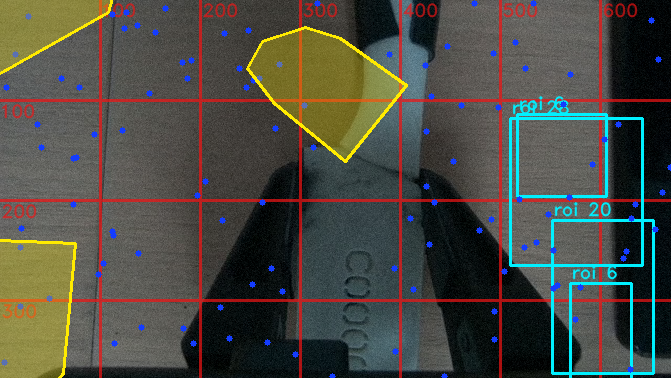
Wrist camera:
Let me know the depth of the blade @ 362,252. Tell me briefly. The camera is separated from the blade @ 362,252 by 4.5 inches.
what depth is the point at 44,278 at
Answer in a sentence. The image puts the point at 44,278 at a depth of 4.8 inches.
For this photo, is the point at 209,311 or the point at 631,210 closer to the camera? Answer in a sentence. Weighing the point at 209,311 against the point at 631,210 for camera distance, the nearer is the point at 209,311.
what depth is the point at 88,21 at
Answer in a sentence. Seen from the camera, the point at 88,21 lies at a depth of 5.2 inches.
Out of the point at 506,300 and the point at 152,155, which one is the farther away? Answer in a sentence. In terms of distance to the camera, between the point at 506,300 and the point at 152,155 the larger belongs to the point at 152,155.
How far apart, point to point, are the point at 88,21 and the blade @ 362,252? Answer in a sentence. The segment joining the point at 88,21 and the blade @ 362,252 has a length of 5.3 inches.
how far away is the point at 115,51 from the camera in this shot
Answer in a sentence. The distance between the lens and the point at 115,51 is 5.1 inches.
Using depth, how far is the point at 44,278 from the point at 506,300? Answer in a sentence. Measured point to point, the point at 44,278 and the point at 506,300 are 5.9 inches apart.
